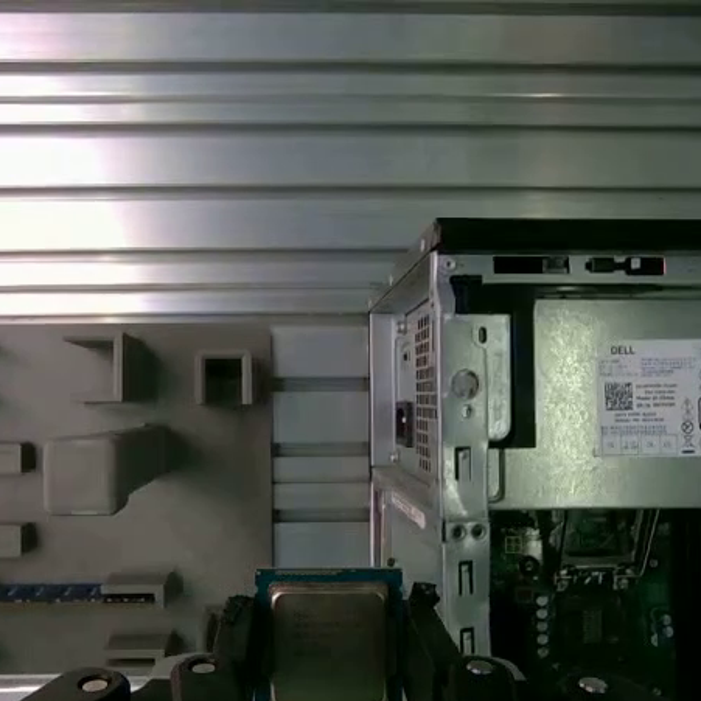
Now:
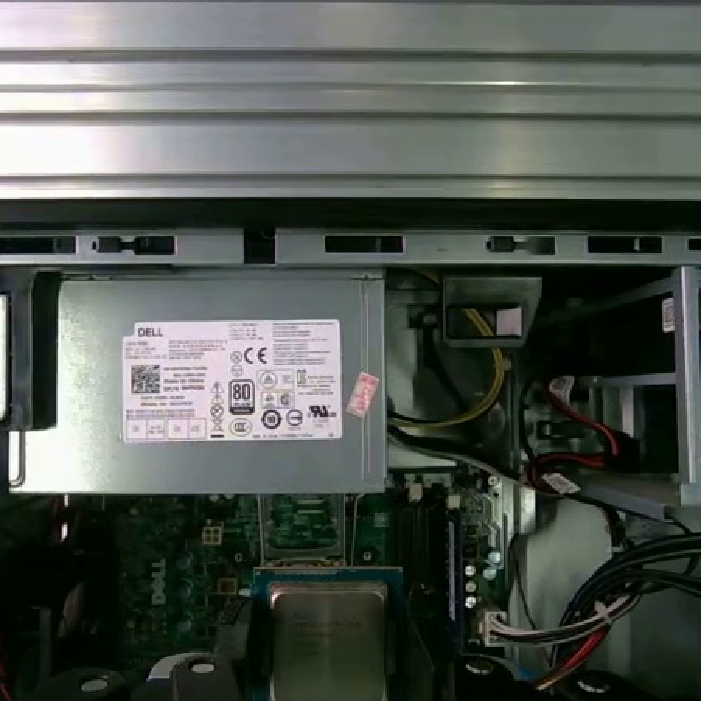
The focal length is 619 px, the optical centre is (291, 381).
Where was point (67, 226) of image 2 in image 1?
[562, 246]
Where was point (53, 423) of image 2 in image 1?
[532, 440]
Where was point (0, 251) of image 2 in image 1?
[496, 270]
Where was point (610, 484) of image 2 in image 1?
out of view
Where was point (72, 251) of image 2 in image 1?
[565, 271]
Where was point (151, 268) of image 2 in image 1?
[633, 287]
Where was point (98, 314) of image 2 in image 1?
[573, 332]
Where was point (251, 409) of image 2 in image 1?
out of view
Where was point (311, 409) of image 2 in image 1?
out of view
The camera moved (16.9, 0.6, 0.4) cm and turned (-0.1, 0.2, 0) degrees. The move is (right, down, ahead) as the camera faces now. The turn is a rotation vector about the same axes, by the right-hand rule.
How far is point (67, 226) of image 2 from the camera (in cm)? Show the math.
In image 1: (562, 246)
Lens distortion: small
Without the rotation = (562, 246) rotated by (0.1, -0.2, 0) degrees = (560, 245)
Parallax in x = 560 − 67 = 493 px
Pixels from centre = 560 − 291 = 269 px
Depth = (focal length × move right − pixels from centre × move ahead) / parallax = (619 × 16.9 − 269 × 0.4) / 493 = (10461.1 − 107.6) / 493 = 10353.5 / 493 = 21.0 cm
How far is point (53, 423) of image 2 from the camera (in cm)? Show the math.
In image 1: (532, 440)
Lens distortion: small
Without the rotation = (532, 440) rotated by (0.1, -0.2, 0) degrees = (529, 439)
Parallax in x = 529 − 53 = 476 px
Pixels from centre = 529 − 291 = 238 px
Depth = (focal length × move right − pixels from centre × move ahead) / parallax = (619 × 16.9 − 238 × 0.4) / 476 = (10461.1 − 95.2) / 476 = 10365.9 / 476 = 21.8 cm
